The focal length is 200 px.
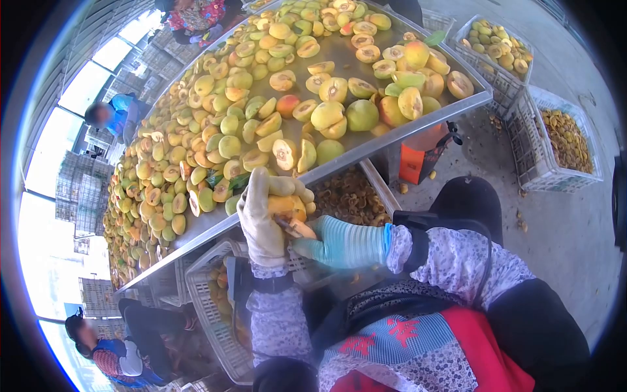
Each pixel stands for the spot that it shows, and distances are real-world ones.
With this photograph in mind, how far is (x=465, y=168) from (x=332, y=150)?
2.068 feet

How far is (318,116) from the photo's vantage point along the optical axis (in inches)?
14.06

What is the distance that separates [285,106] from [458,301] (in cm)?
52.8

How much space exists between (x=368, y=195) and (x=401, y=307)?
0.455 metres

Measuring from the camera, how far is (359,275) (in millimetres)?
696

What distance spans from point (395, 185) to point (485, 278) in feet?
1.881

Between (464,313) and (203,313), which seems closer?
(464,313)

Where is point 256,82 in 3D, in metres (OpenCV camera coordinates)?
(-0.209, -0.379, 0.527)

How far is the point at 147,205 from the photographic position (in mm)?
484

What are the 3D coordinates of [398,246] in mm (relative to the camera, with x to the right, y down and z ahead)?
(90, 53, 222)

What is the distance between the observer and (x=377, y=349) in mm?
194

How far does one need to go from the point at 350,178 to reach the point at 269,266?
564 mm

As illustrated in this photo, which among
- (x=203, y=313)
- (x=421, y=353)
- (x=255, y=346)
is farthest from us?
(x=203, y=313)

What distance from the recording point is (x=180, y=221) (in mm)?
496

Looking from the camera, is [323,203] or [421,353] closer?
[421,353]

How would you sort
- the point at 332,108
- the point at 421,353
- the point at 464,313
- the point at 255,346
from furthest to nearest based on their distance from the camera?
the point at 332,108 → the point at 255,346 → the point at 464,313 → the point at 421,353

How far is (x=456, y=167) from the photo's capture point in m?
0.664

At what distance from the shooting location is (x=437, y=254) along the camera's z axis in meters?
0.213

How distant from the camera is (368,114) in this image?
340 mm

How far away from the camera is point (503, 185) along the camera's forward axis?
0.572 meters

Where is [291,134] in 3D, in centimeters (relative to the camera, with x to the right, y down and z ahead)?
(-7.5, -16.4, 46.1)

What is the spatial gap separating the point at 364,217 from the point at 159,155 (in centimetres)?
76.3

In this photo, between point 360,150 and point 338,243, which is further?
point 360,150
